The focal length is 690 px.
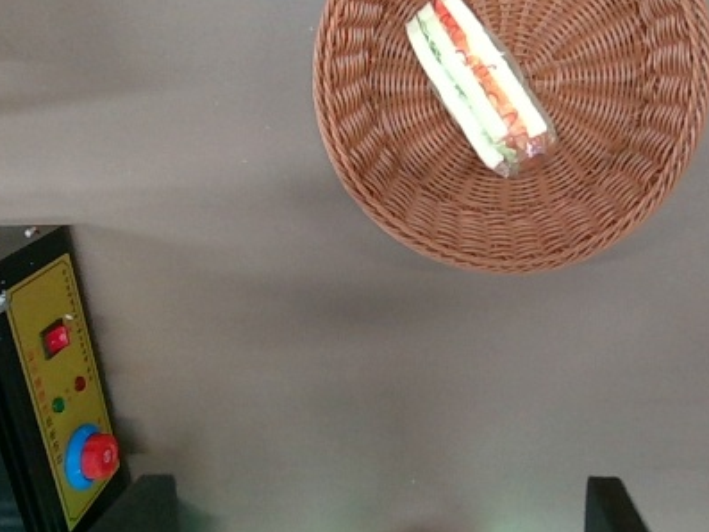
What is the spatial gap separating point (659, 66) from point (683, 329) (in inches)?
9.48

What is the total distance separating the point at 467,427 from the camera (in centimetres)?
67.2

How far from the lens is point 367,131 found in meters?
0.559

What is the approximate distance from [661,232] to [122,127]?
473mm

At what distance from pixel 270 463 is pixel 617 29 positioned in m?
0.523

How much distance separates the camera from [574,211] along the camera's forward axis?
1.820 ft

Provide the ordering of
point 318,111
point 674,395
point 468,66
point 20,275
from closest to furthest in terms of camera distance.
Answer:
point 468,66
point 318,111
point 20,275
point 674,395

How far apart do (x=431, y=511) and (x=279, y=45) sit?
478mm

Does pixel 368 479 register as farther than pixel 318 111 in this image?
Yes

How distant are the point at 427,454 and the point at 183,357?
0.258 m

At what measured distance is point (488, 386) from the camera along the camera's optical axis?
0.652 m

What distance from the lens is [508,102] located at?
0.449 metres

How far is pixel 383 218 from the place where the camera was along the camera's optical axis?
0.551 metres

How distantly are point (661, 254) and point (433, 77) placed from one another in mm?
261

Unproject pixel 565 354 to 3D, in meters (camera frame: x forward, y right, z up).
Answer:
(0.628, 0.197, -0.082)

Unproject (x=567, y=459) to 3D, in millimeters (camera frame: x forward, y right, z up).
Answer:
(667, 211, -193)

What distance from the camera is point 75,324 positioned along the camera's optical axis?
65.8 cm

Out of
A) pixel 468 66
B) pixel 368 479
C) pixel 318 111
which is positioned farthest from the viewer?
pixel 368 479

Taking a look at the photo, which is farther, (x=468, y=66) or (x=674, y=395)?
(x=674, y=395)

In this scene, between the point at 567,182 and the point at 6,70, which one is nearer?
the point at 567,182

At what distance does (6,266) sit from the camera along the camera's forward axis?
0.569 m

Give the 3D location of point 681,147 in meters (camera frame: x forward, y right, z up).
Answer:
(0.493, 0.245, 0.089)

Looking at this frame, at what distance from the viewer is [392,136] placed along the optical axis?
57.0cm
